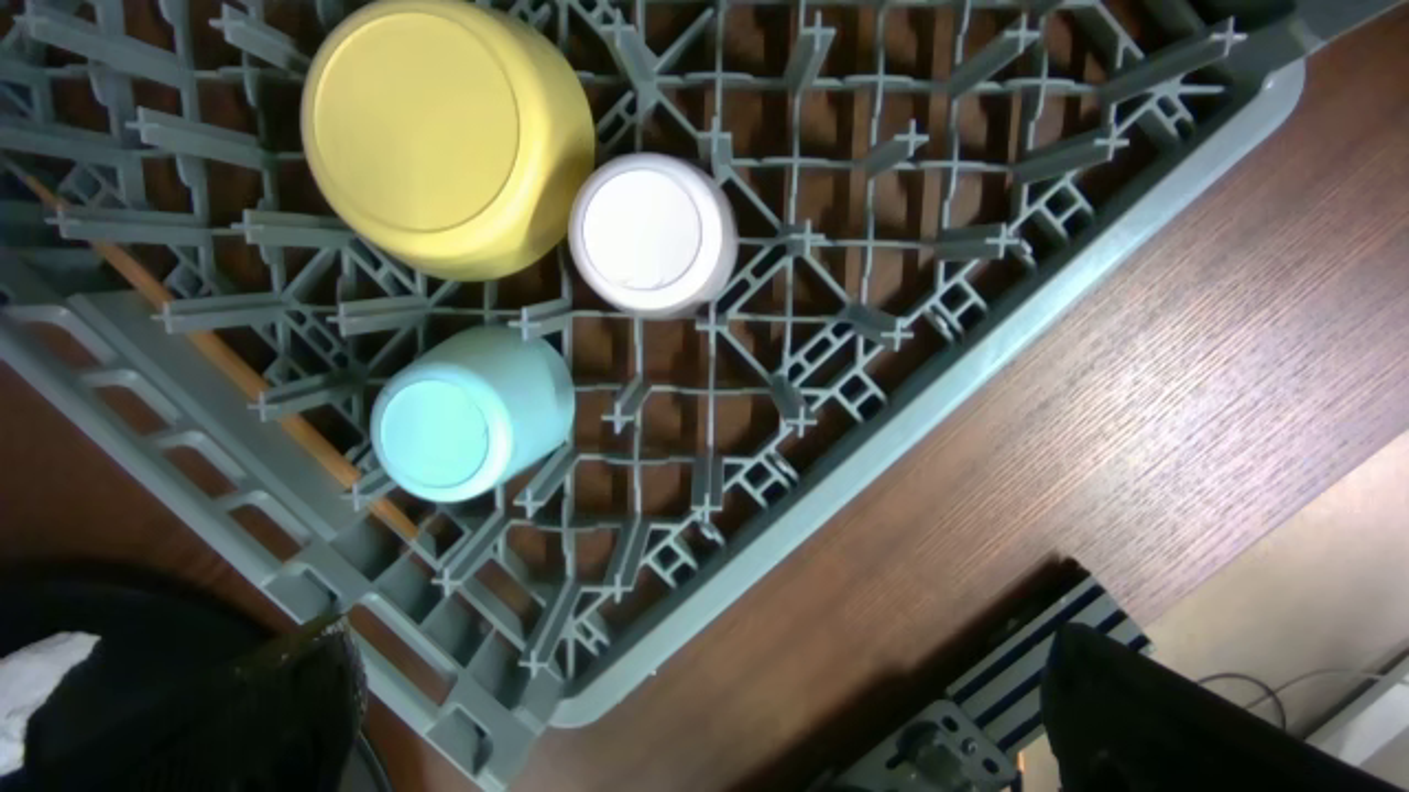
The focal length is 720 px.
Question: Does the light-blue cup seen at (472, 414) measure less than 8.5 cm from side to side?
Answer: Yes.

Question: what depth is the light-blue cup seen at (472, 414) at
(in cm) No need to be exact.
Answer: Roughly 28 cm from the viewpoint.

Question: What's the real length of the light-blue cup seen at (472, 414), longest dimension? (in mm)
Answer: My estimate is 94 mm.

